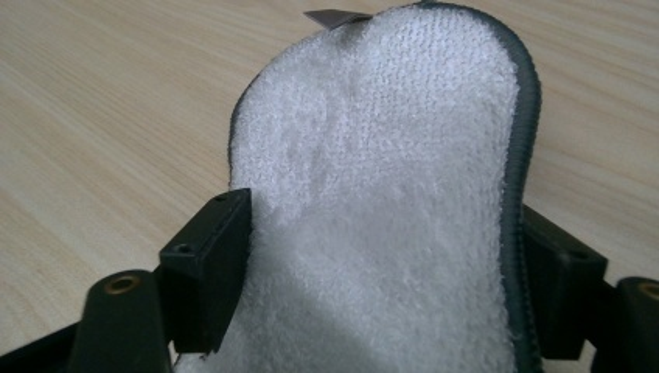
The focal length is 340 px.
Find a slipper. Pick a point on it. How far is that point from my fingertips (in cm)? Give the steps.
Where the fingertips would meet: pixel (355, 206), depth ≈ 11.2 cm
Slipper: pixel (386, 120), depth ≈ 9.2 cm
Ahead = object depth - fingertip depth = 9.2 - 11.2 = -2.0 cm
Right of the fingertips ≈ 0.7 cm
Down from the fingertips ≈ -2.5 cm
Straight-line distance = √(ahead² + right² + down²) = √((-2.0)² + 0.7² + (-2.5)²) = 3.3 cm
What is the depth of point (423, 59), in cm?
9.3
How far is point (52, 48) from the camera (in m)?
0.159
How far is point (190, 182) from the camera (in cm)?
12.5
